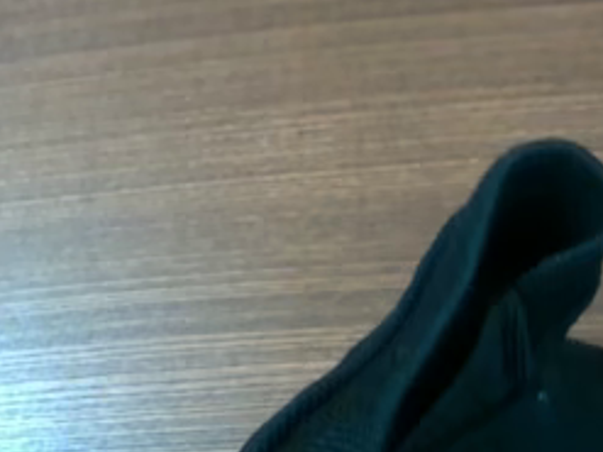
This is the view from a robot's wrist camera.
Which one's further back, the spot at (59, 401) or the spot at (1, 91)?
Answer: the spot at (1, 91)
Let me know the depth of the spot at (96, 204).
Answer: ~33 cm
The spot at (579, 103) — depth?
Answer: ~32 cm
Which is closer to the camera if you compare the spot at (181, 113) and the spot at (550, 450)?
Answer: the spot at (550, 450)
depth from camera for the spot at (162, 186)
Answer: ~33 cm
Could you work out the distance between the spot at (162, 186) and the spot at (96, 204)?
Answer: ~3 cm
